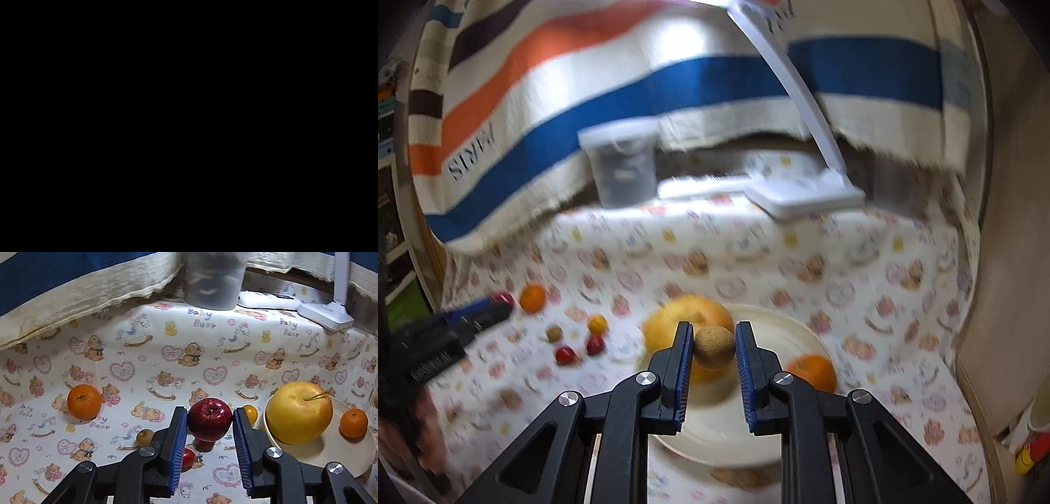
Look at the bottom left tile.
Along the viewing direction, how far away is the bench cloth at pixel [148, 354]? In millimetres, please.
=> 259 mm
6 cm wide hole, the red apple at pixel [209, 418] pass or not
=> Yes
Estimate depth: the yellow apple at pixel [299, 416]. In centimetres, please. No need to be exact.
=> 21 cm
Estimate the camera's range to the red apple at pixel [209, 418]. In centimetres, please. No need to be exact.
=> 11 cm
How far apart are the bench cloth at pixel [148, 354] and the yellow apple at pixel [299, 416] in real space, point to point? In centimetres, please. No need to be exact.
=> 20 cm
